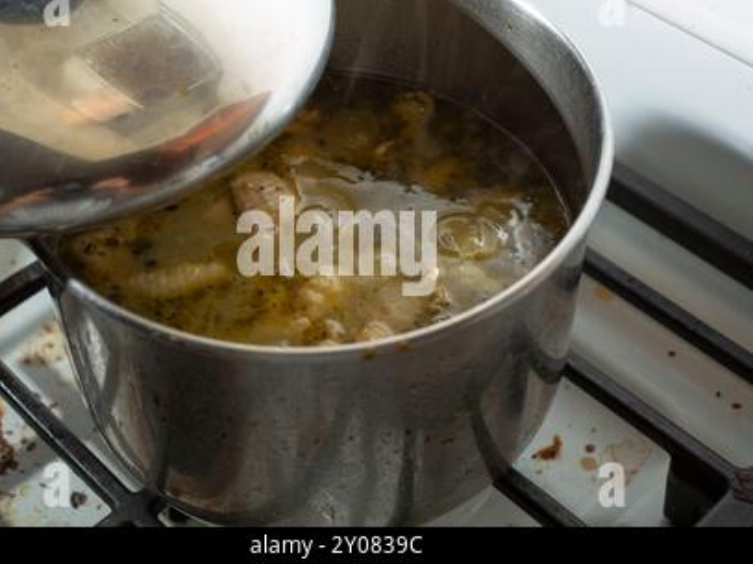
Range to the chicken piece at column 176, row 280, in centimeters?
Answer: 85.0 centimeters
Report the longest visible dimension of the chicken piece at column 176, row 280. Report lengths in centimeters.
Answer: 4.5 centimeters
